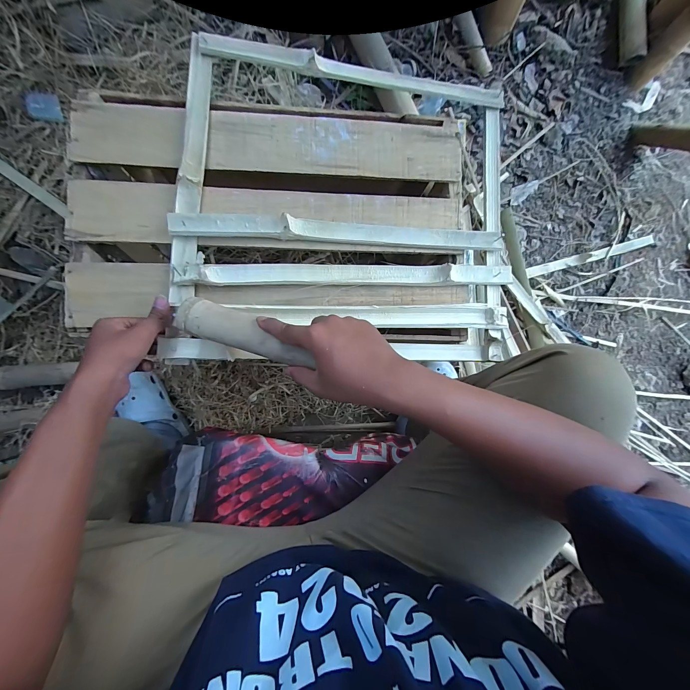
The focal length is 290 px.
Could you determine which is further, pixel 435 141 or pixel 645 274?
pixel 645 274

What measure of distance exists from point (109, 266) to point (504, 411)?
534 mm

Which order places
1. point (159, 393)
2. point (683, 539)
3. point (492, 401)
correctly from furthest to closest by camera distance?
point (159, 393) → point (492, 401) → point (683, 539)

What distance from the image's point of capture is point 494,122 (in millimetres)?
509

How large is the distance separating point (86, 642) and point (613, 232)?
1.32 m

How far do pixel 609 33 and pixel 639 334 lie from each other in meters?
0.91

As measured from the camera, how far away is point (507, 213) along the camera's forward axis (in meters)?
0.81

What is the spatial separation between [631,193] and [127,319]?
131.5 cm

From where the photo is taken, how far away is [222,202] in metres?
0.44

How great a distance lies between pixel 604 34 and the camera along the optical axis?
88.7 cm

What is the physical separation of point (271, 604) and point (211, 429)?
0.31 m

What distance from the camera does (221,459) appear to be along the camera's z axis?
47.8 cm

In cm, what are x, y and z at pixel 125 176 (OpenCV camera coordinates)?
(-37.7, -28.8, 50.1)

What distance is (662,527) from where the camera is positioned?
7.48 inches

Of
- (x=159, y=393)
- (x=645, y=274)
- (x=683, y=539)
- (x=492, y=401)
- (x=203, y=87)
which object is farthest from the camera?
(x=645, y=274)

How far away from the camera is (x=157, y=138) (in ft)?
1.40

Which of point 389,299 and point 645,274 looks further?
point 645,274

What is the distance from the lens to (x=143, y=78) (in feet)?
2.42

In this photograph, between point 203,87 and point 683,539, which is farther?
point 203,87

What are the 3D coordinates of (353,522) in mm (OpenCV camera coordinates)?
(11, 247, 407)

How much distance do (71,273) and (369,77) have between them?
0.54 metres

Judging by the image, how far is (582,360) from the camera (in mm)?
336

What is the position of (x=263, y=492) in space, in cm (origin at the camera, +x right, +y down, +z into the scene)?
(-13.4, 24.3, 48.1)
